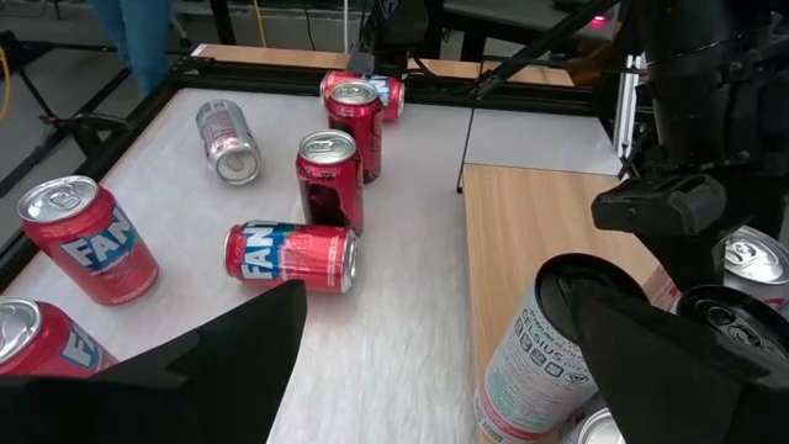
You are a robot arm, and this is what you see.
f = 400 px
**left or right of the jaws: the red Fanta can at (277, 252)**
left

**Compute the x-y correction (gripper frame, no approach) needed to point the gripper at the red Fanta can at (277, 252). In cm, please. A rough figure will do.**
12 cm to the left, 9 cm down

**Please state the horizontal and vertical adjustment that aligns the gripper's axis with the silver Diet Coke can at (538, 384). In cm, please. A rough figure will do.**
6 cm to the right, 9 cm down

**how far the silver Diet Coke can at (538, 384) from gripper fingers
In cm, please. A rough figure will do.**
13 cm

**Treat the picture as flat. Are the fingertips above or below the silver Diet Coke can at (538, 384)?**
above

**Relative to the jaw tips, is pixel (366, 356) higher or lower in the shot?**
lower

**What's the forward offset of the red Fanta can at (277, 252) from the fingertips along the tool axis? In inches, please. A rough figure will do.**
10 in

